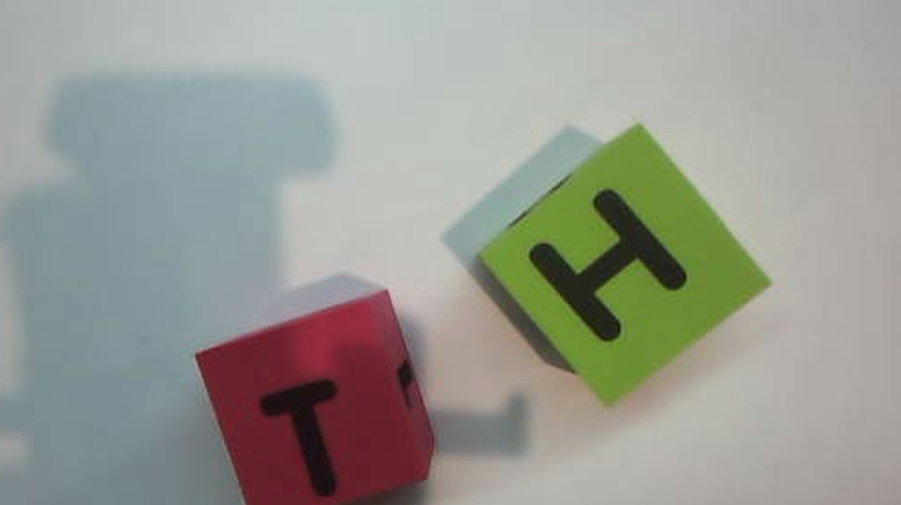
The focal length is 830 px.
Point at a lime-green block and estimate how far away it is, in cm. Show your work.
Location: (621, 261)
Opposite edges: (545, 333), (703, 201)
Size in pixels = √((703 − 545)² + (333 − 201)²) = 206 px
Physical size ≈ 4.9 cm
Distance from the camera = focal length × physical size / size in pixels = 830 × 4.9 / 206 = 19.7 cm
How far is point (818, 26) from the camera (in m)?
0.239
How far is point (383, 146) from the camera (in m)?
0.258
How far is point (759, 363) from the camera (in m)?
0.252
